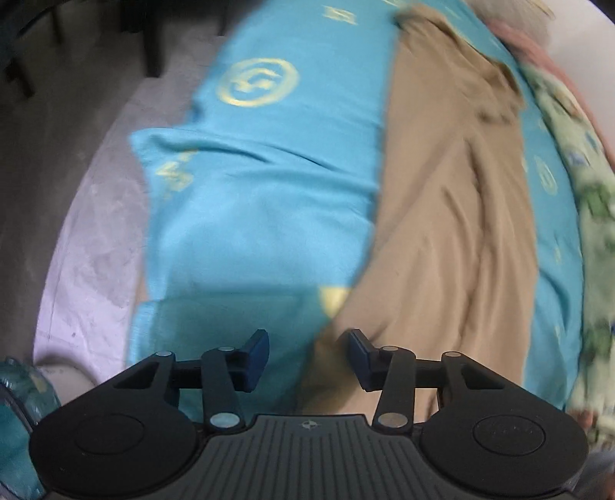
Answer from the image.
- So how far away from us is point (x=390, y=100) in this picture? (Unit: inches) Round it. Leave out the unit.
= 11
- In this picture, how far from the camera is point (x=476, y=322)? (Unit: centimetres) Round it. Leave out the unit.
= 23
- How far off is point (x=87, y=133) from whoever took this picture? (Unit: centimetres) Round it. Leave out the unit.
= 50
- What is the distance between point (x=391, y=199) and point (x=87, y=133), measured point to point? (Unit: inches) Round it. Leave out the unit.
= 30
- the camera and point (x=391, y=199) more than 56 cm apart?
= Nope
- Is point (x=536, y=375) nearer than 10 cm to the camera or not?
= Nope
